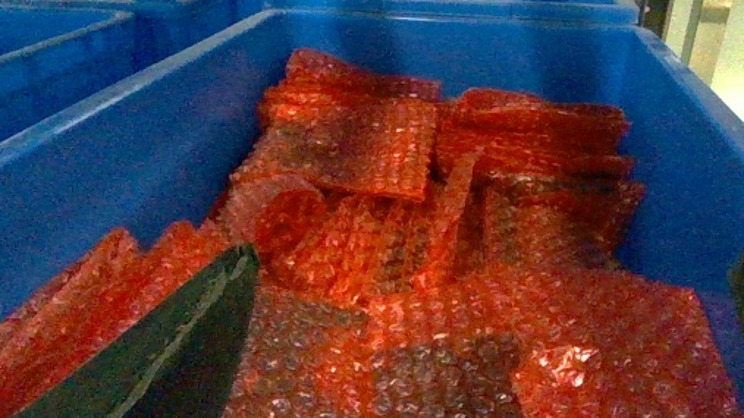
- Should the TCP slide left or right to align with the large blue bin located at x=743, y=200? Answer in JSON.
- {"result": "right"}
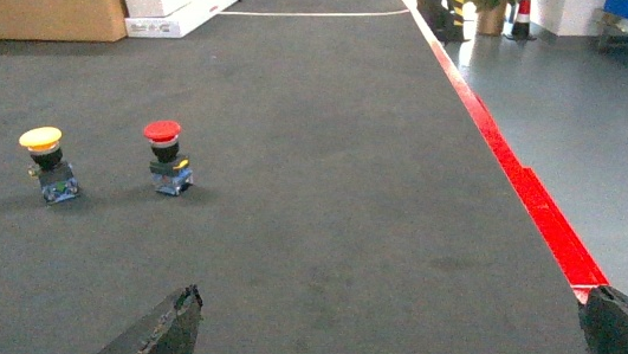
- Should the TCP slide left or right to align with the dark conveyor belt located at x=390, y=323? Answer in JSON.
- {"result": "right"}
